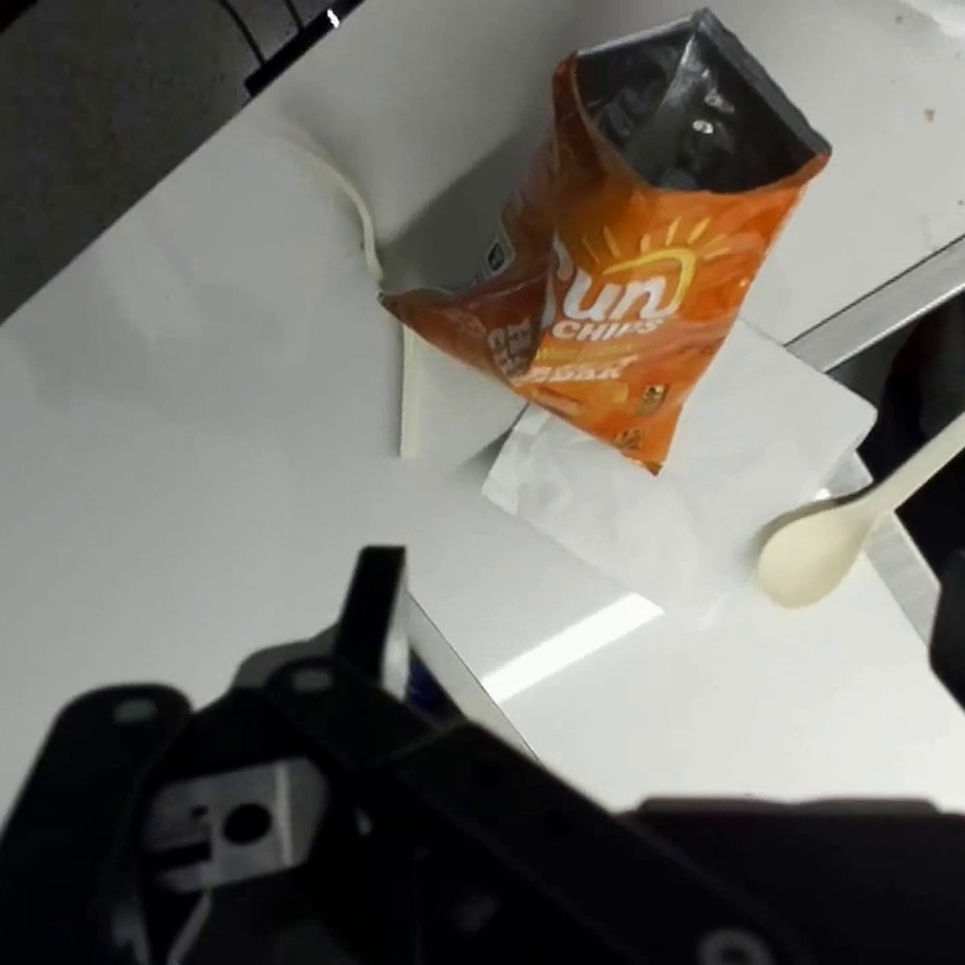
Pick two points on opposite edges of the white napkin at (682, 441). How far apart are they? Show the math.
Physical size ≈ 12.1 cm
Edges: (599, 570), (753, 333)
Size in pixels = √((753 − 599)² + (570 − 333)²) = 283 px
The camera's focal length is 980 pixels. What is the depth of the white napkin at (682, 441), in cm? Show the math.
Distance = focal length × physical size ÷ size in pixels = 980 × 12.1 ÷ 283 = 41.9 cm
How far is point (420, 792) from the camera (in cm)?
8.9
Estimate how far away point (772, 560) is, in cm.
41.6
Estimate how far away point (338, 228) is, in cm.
41.1
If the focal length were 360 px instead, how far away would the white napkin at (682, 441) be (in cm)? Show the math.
Distance = focal length × physical size ÷ size in pixels = 360 × 12.1 ÷ 283 = 15.4 cm
